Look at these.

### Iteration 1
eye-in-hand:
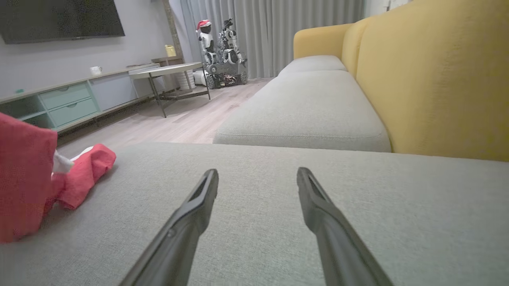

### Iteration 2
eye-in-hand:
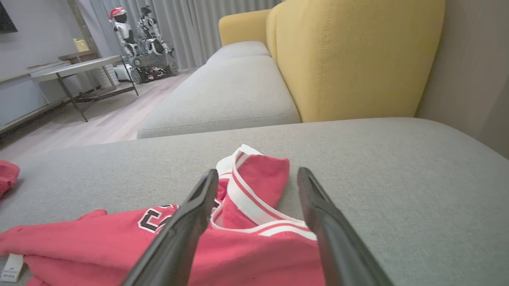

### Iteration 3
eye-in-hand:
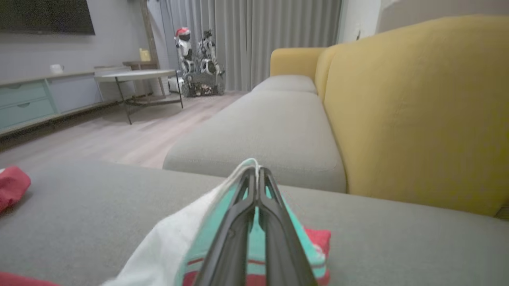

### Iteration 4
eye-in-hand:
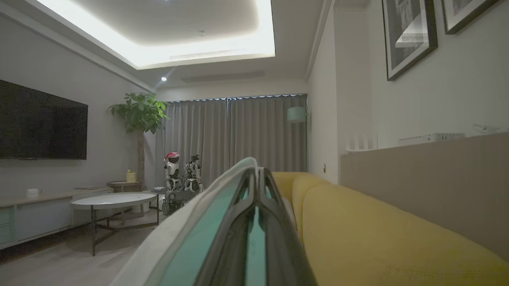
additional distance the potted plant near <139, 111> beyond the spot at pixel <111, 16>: 86.7 centimetres
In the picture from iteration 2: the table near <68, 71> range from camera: 159.9 centimetres
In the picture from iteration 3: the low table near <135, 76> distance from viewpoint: 181.1 centimetres
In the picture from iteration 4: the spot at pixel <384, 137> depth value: 139.3 centimetres
